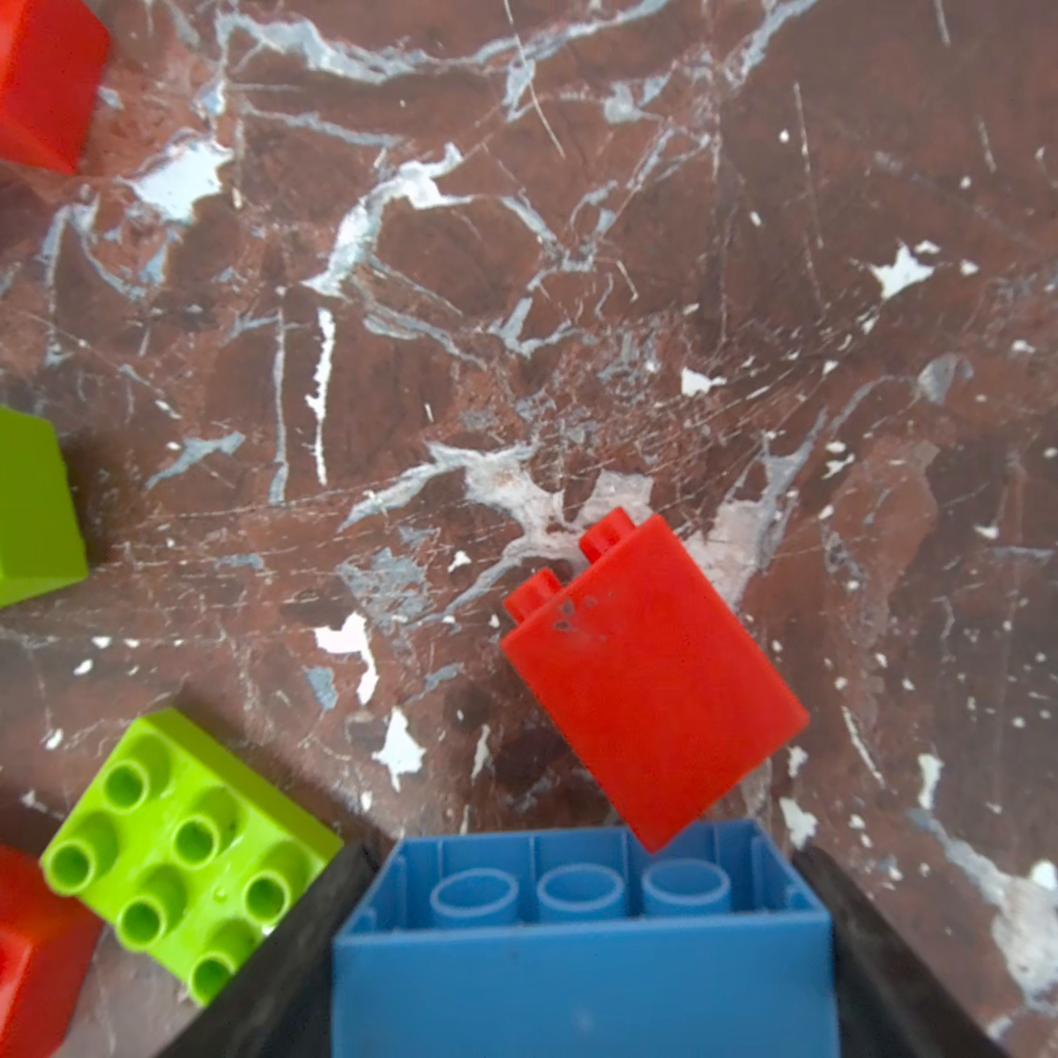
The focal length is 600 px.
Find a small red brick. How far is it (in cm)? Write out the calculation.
Pixel: (649, 677)
Edges: (576, 578), (732, 788)
Apparent size = √((732 - 576)² + (788 - 578)²) = 262 px
True size ≈ 3.9 cm
Depth = focal length · true size / apparent size = 600 · 3.9 / 262 = 8.9 cm
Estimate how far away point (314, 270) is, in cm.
12.9
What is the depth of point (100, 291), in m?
0.13
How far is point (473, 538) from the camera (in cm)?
12.5
